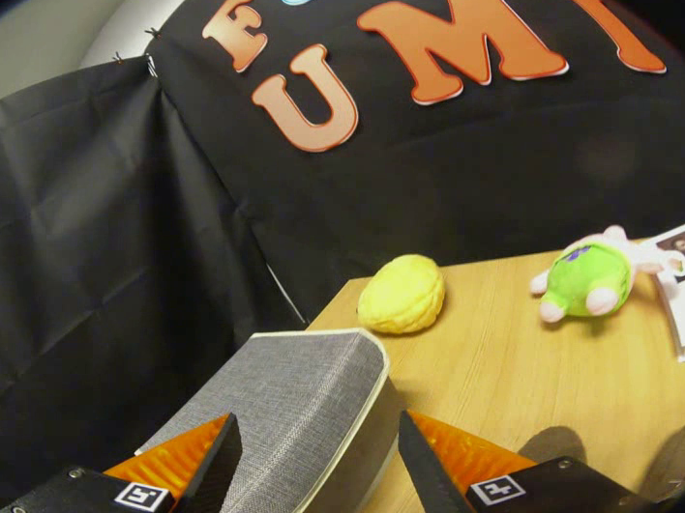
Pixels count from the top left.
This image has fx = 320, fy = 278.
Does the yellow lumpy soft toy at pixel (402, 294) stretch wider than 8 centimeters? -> Yes
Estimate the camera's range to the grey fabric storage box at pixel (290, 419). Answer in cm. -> 26.3 centimeters
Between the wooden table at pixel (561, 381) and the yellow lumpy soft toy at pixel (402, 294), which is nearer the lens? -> The wooden table
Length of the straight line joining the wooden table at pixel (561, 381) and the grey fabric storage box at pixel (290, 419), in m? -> 0.335 meters
